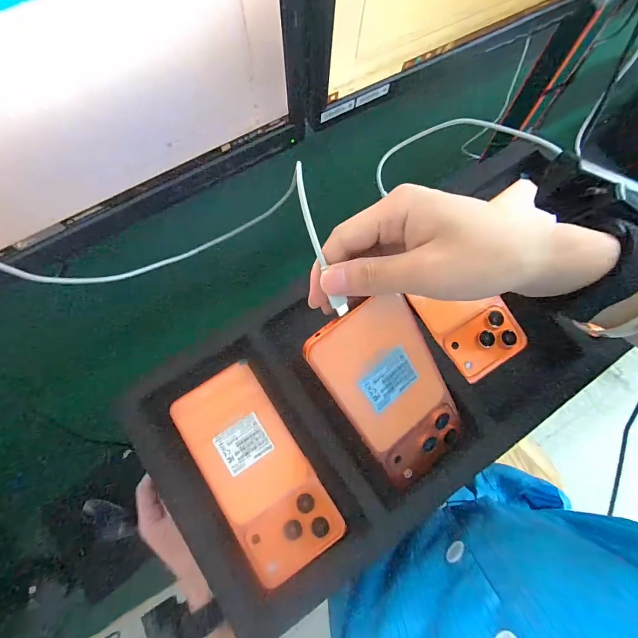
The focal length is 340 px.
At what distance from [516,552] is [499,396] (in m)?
0.13

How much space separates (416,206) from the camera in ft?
0.58

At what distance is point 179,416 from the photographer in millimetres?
288

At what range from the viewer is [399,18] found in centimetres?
41.2

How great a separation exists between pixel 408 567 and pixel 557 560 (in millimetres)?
120

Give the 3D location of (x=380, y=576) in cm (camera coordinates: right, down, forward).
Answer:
(5.7, 24.0, 31.9)

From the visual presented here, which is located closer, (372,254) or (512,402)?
(372,254)

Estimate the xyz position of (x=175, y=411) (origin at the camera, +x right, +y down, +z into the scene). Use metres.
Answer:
(-0.121, 0.078, 0.289)

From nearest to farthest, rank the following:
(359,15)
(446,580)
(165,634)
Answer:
(446,580)
(165,634)
(359,15)

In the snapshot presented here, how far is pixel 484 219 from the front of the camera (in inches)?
6.69

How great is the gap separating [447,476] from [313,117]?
35.6 cm

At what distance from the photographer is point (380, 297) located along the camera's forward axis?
220 mm

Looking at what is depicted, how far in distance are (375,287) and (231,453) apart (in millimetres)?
189

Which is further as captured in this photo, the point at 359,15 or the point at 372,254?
the point at 359,15

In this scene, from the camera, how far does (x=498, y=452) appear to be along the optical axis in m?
0.28

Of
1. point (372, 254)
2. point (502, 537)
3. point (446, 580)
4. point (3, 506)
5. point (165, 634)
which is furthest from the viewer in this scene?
point (3, 506)

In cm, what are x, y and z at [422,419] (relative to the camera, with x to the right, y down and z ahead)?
(8.0, 7.8, 26.7)

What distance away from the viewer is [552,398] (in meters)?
0.30

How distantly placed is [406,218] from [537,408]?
0.23 m

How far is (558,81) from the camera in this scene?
20.67 inches

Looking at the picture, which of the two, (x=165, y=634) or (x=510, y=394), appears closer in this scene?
(x=510, y=394)

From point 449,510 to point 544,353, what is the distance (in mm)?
206

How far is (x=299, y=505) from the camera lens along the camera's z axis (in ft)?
0.90
